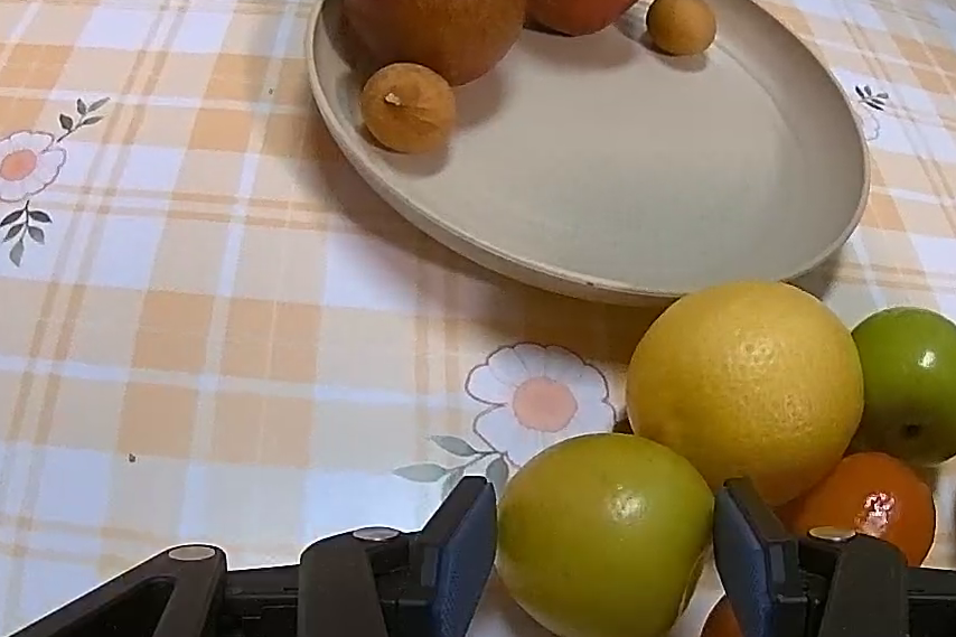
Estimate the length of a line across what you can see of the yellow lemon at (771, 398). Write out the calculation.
Real size ~ 5.5 cm
Opposite edges: (659, 318), (845, 451)
Apparent size = sqrt((845 - 659)**2 + (451 - 318)**2) = 229 px
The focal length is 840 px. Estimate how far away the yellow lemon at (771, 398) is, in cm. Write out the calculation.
Distance = focal length * real size / apparent size = 840 * 5.5 / 229 = 20.2 cm
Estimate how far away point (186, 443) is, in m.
0.182
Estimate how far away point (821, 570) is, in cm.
10.8
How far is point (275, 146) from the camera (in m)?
0.247
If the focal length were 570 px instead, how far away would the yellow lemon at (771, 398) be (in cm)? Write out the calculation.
Distance = focal length * real size / apparent size = 570 * 5.5 / 229 = 13.7 cm
